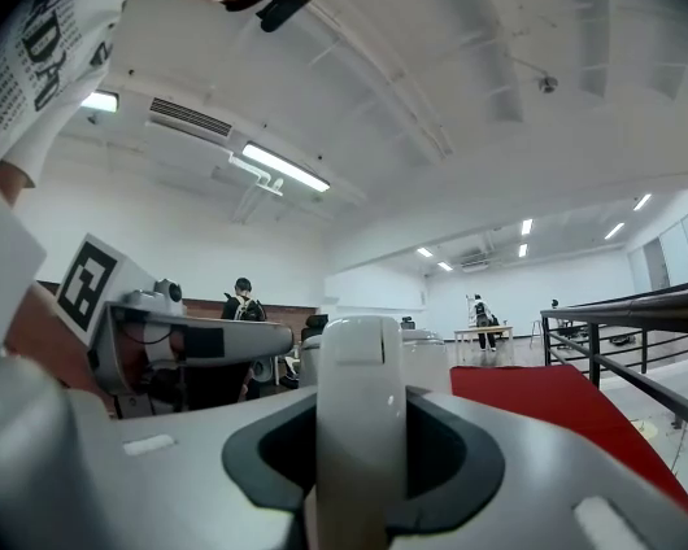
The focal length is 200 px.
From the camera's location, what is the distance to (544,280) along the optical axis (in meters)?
3.930

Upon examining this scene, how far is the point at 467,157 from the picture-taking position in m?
2.133

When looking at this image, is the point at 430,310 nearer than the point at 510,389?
No

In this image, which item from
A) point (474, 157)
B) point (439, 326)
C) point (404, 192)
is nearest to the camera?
point (474, 157)

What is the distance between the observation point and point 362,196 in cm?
316.6

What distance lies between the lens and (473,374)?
2.239ft

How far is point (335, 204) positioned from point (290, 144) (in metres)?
1.424

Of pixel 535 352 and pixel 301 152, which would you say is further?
pixel 535 352

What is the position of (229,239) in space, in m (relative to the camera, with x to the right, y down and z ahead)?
(-1.780, -0.568, 2.855)

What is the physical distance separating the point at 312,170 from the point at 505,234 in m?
4.871

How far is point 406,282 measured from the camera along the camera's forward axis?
6059 millimetres

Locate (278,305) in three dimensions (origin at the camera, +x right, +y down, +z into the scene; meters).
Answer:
(-1.115, 0.504, 3.236)

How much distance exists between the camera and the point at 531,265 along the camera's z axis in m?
4.255

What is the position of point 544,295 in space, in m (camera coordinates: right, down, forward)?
(5.650, 0.454, 3.885)

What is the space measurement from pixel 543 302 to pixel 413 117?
585.0cm

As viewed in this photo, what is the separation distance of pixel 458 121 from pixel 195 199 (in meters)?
3.765

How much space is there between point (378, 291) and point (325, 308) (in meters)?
1.736

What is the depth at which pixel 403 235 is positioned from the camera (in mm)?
2754

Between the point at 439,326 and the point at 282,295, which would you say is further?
the point at 439,326

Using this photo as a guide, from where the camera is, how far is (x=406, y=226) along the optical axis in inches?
106.95

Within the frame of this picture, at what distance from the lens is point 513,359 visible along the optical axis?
258.1cm

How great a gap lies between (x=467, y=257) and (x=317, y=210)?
4.666 metres

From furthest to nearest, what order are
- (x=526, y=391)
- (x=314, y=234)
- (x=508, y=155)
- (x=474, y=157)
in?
(x=314, y=234) > (x=474, y=157) > (x=508, y=155) > (x=526, y=391)
